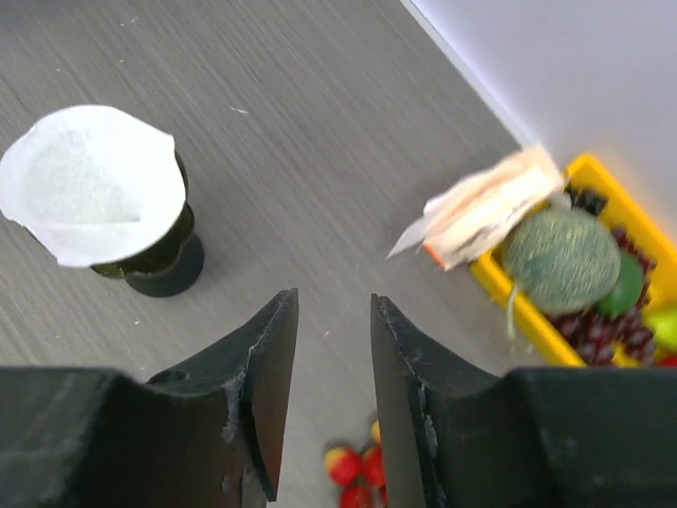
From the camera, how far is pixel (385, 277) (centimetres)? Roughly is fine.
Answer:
53 cm
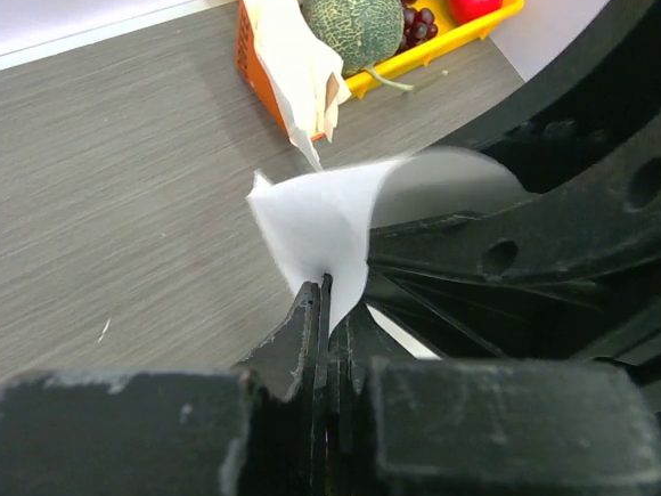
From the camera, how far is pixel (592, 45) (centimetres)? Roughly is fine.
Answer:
9 cm
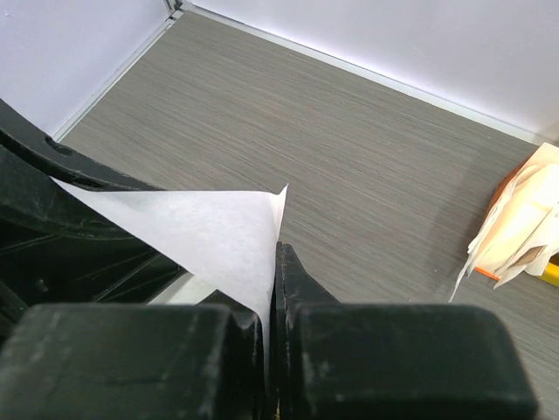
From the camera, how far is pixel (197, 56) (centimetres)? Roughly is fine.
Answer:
68 cm
